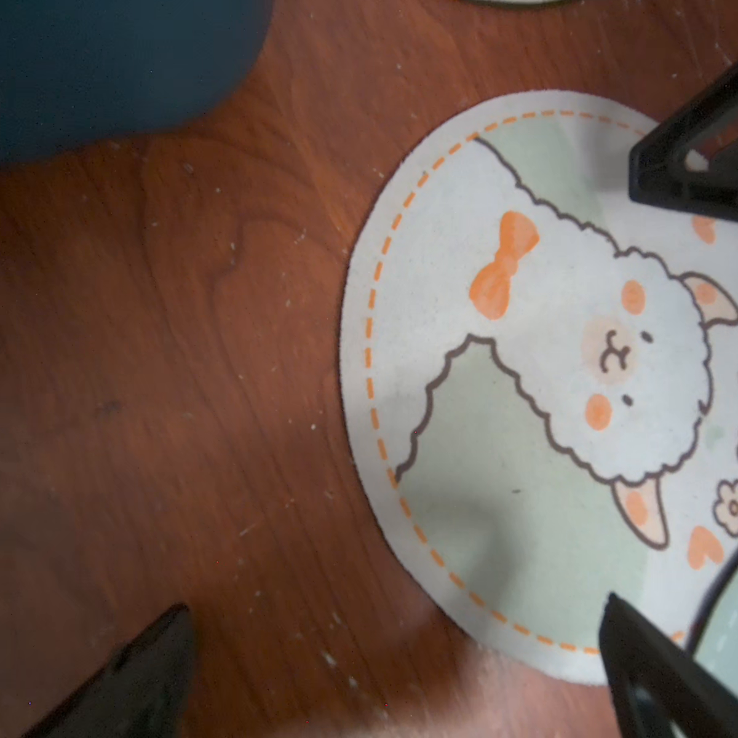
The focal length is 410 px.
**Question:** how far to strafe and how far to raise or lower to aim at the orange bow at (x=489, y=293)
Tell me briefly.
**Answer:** Go 27 mm to the right and 52 mm up.

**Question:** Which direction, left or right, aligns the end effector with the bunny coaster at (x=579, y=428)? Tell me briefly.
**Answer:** For the bunny coaster at (x=579, y=428), it's right.

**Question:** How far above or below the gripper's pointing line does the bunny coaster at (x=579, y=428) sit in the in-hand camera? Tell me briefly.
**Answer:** That's 16 mm up, gripper frame.

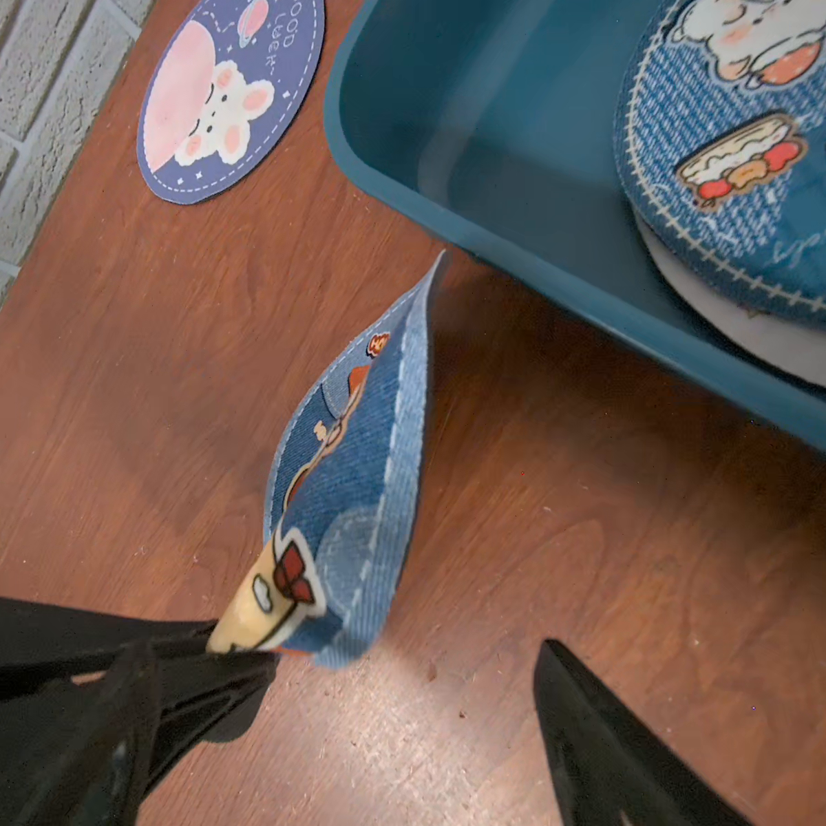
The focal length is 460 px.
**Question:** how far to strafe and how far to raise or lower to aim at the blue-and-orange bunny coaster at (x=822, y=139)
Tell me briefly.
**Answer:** Go 148 mm to the right and 93 mm up.

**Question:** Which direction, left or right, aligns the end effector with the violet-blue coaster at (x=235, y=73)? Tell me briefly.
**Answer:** For the violet-blue coaster at (x=235, y=73), it's left.

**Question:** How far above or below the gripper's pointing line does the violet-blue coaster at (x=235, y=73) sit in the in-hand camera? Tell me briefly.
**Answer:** That's 138 mm up, gripper frame.

